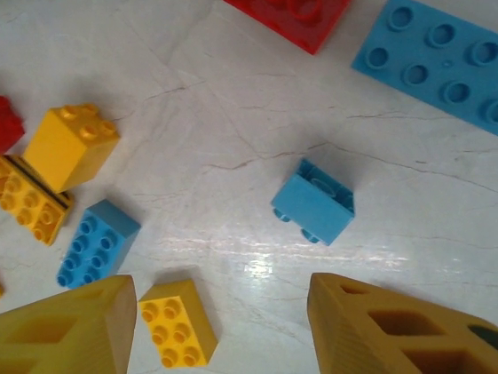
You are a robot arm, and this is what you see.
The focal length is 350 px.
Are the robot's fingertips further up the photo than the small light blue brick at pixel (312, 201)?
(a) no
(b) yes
(a) no
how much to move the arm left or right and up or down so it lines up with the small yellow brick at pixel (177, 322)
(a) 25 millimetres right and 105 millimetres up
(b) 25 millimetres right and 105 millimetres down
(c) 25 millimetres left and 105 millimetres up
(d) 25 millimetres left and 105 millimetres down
(d) 25 millimetres left and 105 millimetres down
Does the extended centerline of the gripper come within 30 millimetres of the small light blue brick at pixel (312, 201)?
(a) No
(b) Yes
(a) No
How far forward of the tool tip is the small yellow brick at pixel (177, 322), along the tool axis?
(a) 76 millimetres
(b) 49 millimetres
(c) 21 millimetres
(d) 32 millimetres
(a) 76 millimetres
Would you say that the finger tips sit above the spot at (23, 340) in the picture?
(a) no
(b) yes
(b) yes
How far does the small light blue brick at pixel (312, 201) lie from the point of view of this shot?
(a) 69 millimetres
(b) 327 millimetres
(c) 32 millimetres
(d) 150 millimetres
(d) 150 millimetres
